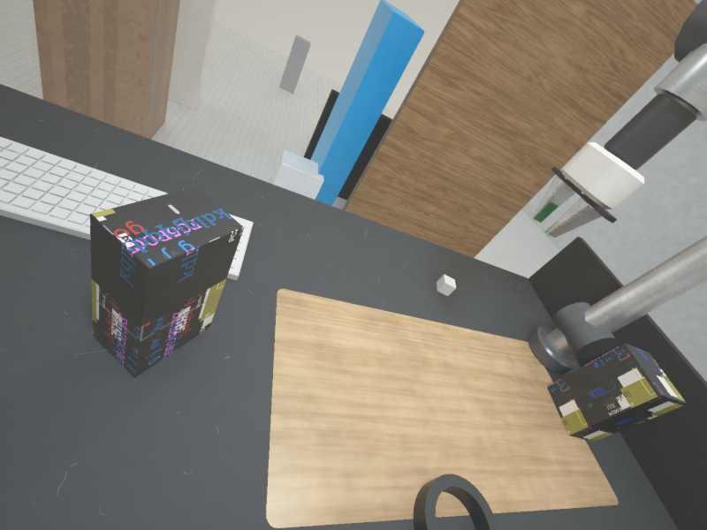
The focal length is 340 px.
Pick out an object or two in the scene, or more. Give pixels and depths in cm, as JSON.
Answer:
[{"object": "block", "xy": [445, 285], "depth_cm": 71.7}, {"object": "box", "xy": [613, 394], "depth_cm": 56.2}]

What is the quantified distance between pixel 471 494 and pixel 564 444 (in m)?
0.277

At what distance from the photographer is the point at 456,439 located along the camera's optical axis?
489 millimetres

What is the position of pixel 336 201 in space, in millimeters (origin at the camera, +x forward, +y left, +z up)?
(2320, 117, 430)

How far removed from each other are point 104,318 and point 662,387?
0.753 meters

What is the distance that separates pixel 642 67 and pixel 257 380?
174.7 cm

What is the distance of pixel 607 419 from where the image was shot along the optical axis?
0.559m

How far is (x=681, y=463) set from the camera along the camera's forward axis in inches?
23.90

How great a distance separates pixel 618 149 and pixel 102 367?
598mm

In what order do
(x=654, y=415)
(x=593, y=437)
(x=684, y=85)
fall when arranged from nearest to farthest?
(x=684, y=85)
(x=654, y=415)
(x=593, y=437)

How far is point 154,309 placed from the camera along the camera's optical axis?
29.6 cm

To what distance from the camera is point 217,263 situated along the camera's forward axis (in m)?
0.334

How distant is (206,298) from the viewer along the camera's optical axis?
0.366 meters

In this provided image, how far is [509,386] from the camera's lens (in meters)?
0.623

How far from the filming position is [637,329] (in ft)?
2.378

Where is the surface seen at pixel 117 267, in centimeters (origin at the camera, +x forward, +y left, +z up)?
(27.3, 18.9, -0.2)

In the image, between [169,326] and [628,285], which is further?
[628,285]

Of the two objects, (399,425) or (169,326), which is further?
(399,425)
